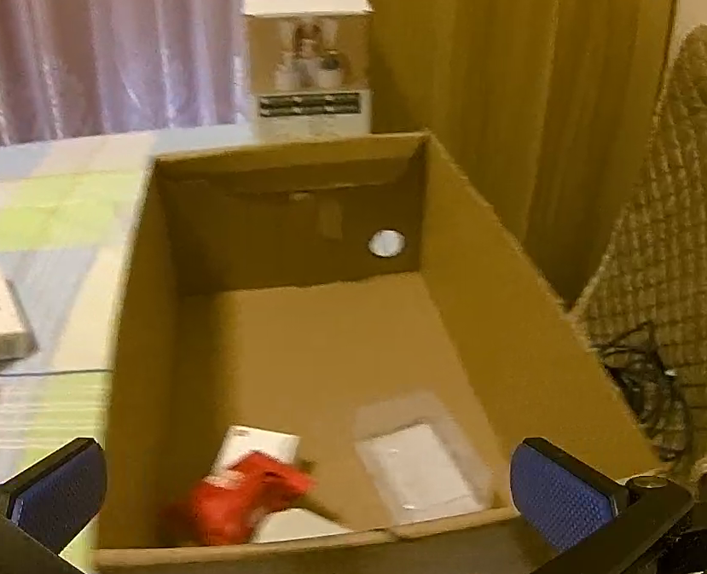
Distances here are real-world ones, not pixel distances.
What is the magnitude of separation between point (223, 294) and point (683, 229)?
1.947 feet

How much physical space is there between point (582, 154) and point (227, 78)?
3.299 ft

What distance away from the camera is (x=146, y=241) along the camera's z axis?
1.258ft

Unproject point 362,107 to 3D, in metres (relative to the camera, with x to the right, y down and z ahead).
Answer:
(0.011, -0.191, 0.667)

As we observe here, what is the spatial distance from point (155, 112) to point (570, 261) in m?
1.15

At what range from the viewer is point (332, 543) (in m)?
0.20

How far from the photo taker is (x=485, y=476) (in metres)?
0.37

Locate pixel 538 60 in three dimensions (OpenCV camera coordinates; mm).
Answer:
(260, -311, 824)

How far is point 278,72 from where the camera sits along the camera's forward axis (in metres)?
0.63

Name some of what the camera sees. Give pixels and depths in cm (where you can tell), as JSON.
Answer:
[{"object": "red packet", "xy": [250, 498], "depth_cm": 30.4}, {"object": "open cardboard box", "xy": [484, 298], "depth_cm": 39.4}, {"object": "white carton", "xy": [310, 67], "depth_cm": 63.3}, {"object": "clear plastic case", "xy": [420, 460]}, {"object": "white card", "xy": [262, 441], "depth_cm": 35.4}]

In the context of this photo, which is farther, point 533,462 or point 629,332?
point 629,332

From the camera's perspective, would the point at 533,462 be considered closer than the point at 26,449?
Yes

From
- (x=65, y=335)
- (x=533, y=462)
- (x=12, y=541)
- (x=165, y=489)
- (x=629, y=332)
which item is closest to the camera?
(x=12, y=541)

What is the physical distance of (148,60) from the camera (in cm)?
152.9

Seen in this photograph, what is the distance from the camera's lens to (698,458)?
69.0cm

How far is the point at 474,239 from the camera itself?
0.40 m

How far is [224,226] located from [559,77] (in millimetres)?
587

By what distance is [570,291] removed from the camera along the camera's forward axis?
107.8cm
